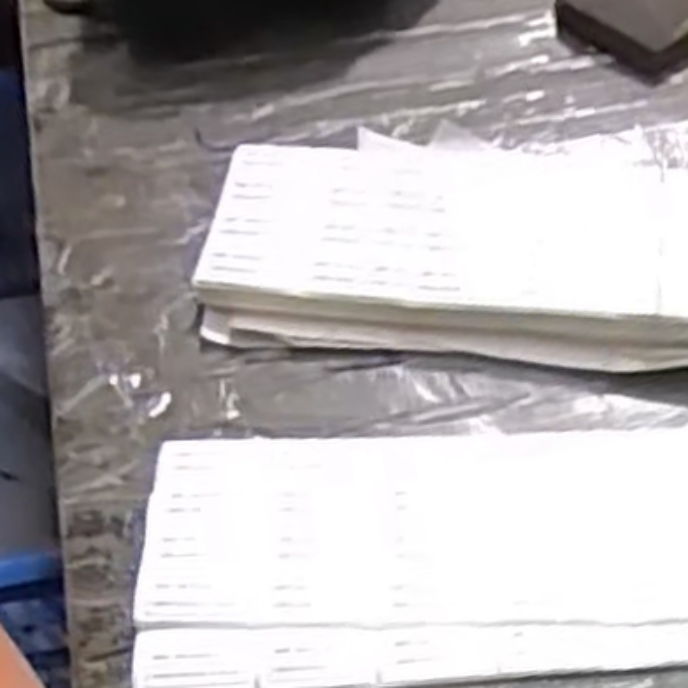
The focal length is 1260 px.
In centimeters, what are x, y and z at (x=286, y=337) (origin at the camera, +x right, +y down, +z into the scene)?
(-2.3, -0.2, 52.8)

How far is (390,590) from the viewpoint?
1.482ft

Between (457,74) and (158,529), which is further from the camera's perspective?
(457,74)

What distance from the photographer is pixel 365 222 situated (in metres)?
0.537

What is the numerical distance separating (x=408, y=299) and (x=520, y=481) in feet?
0.305

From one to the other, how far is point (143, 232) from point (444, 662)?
243mm

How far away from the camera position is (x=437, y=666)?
0.435 m

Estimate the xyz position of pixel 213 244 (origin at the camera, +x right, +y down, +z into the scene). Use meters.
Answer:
(-0.054, -0.041, 0.545)

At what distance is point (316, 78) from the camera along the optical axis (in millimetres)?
625

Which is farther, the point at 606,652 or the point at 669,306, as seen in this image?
the point at 669,306

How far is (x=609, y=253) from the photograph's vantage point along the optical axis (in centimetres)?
51.5

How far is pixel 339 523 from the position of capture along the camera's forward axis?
0.470 meters

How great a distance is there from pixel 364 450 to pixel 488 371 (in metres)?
0.063

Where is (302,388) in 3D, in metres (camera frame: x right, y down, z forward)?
(-0.016, 0.018, 0.514)

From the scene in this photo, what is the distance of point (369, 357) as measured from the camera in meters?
0.521

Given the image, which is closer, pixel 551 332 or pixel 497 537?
pixel 497 537

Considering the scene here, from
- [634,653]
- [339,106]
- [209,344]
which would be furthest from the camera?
[339,106]

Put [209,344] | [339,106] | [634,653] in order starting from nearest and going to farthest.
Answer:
[634,653] < [209,344] < [339,106]

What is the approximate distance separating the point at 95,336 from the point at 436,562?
0.181 meters

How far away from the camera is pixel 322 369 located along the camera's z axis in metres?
0.520

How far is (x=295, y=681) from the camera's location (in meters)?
0.437

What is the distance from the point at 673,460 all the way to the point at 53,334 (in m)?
0.259

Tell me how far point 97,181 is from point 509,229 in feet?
0.631
